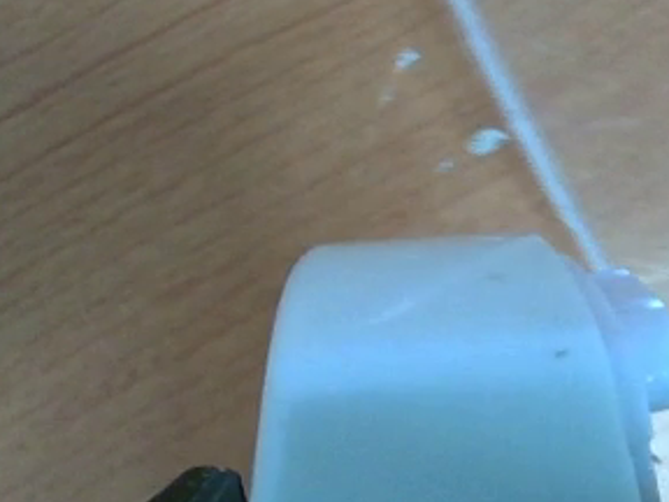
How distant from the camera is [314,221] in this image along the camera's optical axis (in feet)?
0.476

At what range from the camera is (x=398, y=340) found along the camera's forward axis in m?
0.086

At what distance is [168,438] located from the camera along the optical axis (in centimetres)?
15.0

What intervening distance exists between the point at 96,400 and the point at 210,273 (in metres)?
0.027

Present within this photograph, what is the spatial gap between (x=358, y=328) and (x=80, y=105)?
7.4cm

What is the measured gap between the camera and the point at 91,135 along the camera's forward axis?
0.467 ft

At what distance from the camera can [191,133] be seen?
143mm

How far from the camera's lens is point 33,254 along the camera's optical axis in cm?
14.5

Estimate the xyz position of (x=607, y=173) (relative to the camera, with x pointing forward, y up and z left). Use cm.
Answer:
(14.5, 1.3, -4.5)

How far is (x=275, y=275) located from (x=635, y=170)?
61 millimetres

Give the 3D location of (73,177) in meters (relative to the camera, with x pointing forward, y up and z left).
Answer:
(0.143, 0.011, 0.039)

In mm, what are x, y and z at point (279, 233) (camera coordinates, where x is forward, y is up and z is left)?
(145, 3, 8)

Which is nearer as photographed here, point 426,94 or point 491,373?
point 491,373

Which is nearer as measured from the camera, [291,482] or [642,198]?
[291,482]

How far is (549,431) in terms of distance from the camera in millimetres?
79

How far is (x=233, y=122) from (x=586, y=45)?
58 millimetres

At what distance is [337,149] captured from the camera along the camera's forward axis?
0.144 m

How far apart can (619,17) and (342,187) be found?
5.3 cm

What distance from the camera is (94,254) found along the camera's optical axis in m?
0.145
